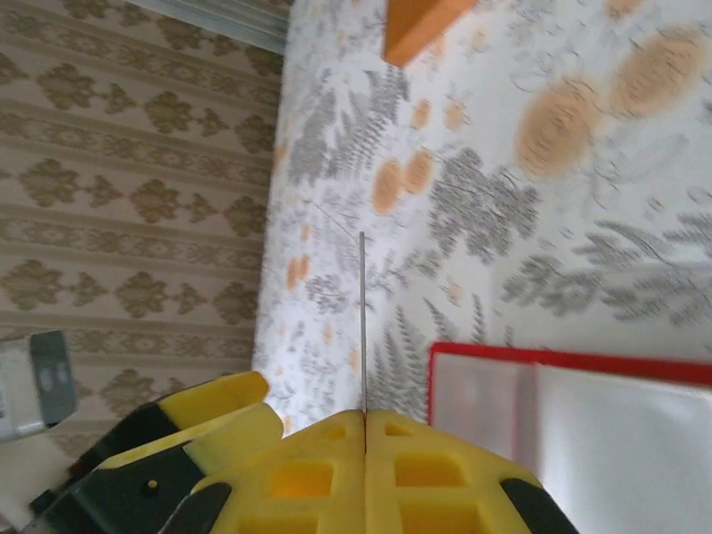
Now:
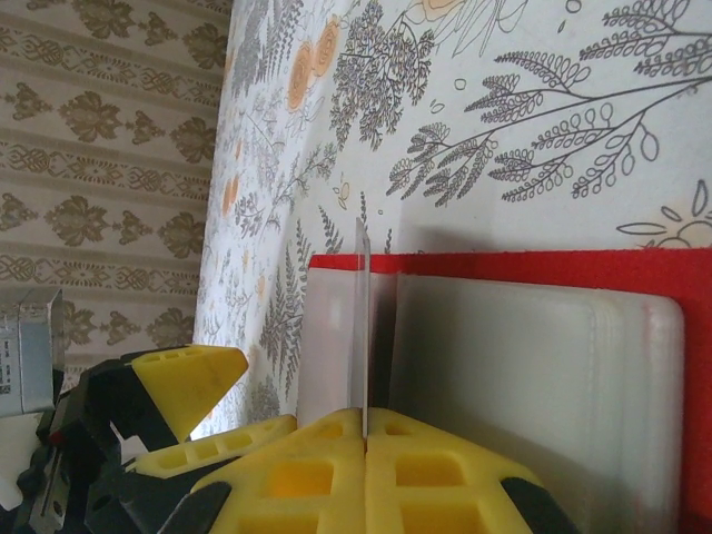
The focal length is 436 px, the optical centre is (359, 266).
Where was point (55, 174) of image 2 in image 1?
[123, 253]
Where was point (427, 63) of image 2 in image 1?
[534, 212]
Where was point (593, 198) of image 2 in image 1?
[688, 329]
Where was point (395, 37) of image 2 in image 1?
[497, 184]
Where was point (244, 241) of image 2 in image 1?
[323, 317]
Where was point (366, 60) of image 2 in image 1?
[467, 193]
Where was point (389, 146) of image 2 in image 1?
[501, 264]
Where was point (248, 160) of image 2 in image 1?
[322, 245]
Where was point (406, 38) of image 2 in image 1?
[509, 188]
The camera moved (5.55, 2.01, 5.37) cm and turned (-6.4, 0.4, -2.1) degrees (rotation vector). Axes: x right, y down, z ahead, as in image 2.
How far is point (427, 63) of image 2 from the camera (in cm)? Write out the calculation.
In image 1: (534, 212)
Lens distortion: small
Corrected for the turn = (534, 212) rotated by (6.4, -0.4, 2.1) degrees = (537, 168)
Disparity in x = 537 - 427 = 110 px
Pixels from centre = 537 - 359 = 178 px
Depth = (focal length × move right - pixels from centre × move ahead) / disparity = (436 × 5.55 - 178 × 5.37) / 110 = (2419.8 - 955.86) / 110 = 1463.94 / 110 = 13.3 cm
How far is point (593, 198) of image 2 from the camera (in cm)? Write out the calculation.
In image 1: (688, 329)
Lens distortion: small
Corrected for the turn = (688, 329) rotated by (6.4, -0.4, 2.1) degrees = (678, 291)
Disparity in y = 291 - 198 = 93 px
Pixels from centre = 291 - 266 = 25 px
Depth = (focal length × move down - pixels from centre × move ahead) / disparity = (436 × 2.01 - 25 × 5.37) / 93 = (876.36 - 134.25) / 93 = 742.11 / 93 = 8.0 cm
